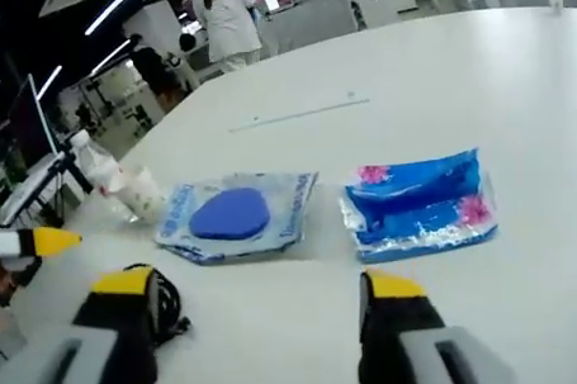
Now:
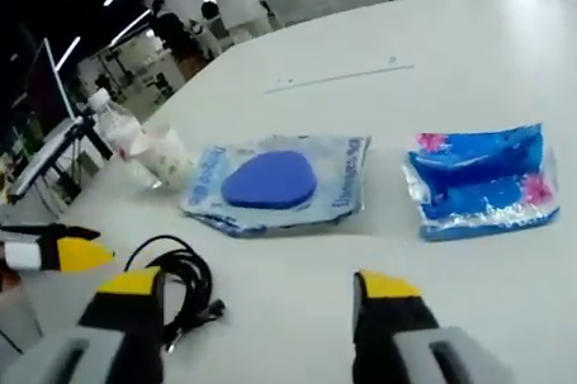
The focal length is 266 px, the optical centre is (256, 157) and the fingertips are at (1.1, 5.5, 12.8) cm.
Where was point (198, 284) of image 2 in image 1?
[168, 304]
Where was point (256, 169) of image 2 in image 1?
[219, 204]
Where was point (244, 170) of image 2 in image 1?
[208, 206]
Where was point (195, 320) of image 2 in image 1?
[167, 334]
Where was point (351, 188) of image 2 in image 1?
[295, 220]
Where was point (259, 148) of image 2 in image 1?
[222, 186]
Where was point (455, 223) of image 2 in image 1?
[388, 247]
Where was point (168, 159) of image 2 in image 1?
[142, 196]
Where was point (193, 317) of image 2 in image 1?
[165, 331]
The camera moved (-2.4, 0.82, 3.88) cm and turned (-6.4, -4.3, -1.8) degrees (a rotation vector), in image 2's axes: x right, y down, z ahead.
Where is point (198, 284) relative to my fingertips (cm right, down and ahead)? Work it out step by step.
Same point in image 1: (168, 304)
Lens distortion: too large to triangulate
Depth by eye ≈ 21.0 cm
Right of the camera ≈ -5.1 cm
Down from the camera ≈ 11.1 cm
From the fingertips = (right, down, depth) - fingertips = (-5.1, 11.1, 21.0) - (1.1, 5.5, 12.8) = (-6.2, 5.6, 8.2) cm
Between the fingers? no
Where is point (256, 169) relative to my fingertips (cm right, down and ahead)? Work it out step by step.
Same point in image 1: (219, 204)
Lens distortion: too large to triangulate
Depth by eye ≈ 30.0 cm
Right of the camera = (x - centre x) * depth / focal length = (256 - 256) * 30.0 / 266 = 0.0 cm
Down from the camera = (y - centre y) * depth / focal length = (169 - 157) * 30.0 / 266 = 1.4 cm
From the fingertips = (right, down, depth) - fingertips = (0.0, 1.4, 30.0) - (1.1, 5.5, 12.8) = (-1.1, -4.1, 17.2) cm
Between the fingers? no
